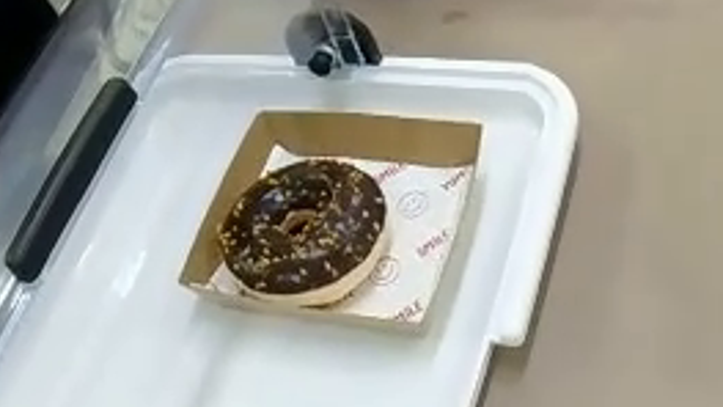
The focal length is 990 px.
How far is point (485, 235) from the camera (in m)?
0.519
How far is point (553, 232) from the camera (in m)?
0.515
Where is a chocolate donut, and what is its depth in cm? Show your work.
Position in the image: (306, 237)
Edges: (218, 233), (386, 233)
Span in the image = 386 - 218 = 168 px
Actual span ≈ 9.5 cm
Distance = focal length · actual span / span in the image = 990 · 9.5 / 168 = 56.0 cm
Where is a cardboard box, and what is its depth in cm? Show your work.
Position in the image: (432, 155)
Edges: (211, 198), (462, 230)
Span in the image = √((462 - 211)² + (230 - 198)²) = 253 px
Actual span ≈ 14.5 cm
Distance = focal length · actual span / span in the image = 990 · 14.5 / 253 = 56.7 cm
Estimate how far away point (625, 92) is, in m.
0.551
